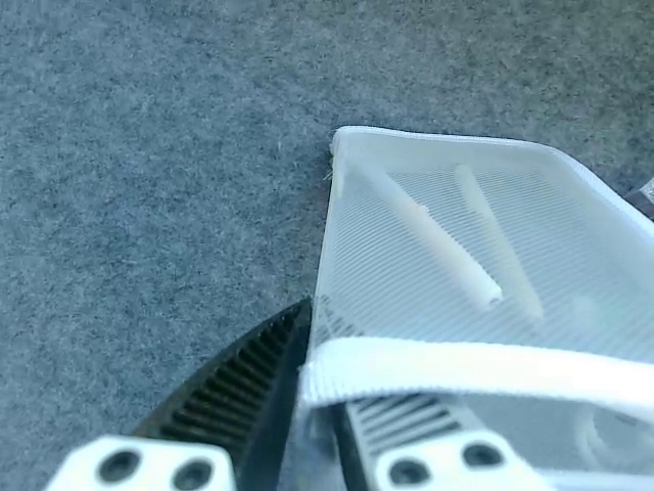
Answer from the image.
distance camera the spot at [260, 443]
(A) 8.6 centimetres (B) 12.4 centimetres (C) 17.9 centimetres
A
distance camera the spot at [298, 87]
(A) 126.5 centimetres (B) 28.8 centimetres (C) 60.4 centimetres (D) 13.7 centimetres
B
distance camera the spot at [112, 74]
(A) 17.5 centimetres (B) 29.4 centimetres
B
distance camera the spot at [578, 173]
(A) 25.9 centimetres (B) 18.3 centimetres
A
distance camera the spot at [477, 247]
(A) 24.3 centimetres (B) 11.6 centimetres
A
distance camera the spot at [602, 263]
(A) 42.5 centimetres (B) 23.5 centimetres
B
